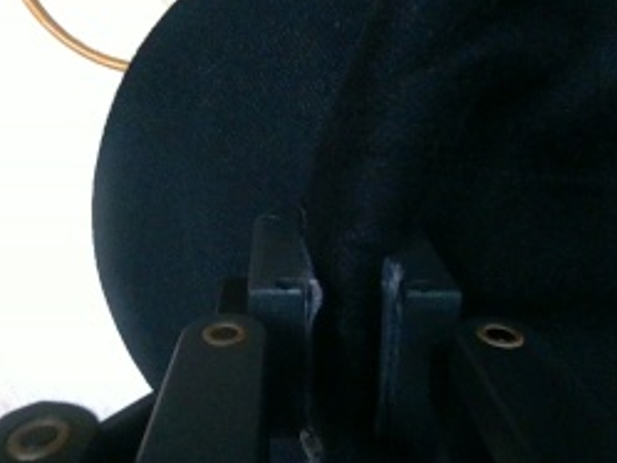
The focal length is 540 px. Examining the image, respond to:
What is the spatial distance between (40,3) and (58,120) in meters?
0.059

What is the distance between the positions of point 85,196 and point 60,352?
0.085 metres

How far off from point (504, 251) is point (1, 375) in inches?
10.65

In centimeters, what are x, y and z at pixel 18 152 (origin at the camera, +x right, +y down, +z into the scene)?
(-15.2, -4.2, 27.2)

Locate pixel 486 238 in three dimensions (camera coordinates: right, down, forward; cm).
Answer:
(4.3, 0.2, 13.3)

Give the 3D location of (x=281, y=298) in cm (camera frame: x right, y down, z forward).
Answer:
(-0.4, 1.0, 8.1)

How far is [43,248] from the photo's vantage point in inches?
10.89

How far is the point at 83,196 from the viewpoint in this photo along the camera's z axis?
0.903 ft

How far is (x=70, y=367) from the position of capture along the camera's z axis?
28.3 centimetres

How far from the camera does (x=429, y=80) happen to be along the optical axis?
92 millimetres

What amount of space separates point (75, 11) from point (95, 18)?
0.011 metres

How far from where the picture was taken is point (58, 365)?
28.2 centimetres

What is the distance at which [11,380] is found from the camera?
282 millimetres

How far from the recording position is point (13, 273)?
10.92 inches

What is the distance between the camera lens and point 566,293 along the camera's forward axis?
0.436 feet

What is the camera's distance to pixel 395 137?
0.091 meters
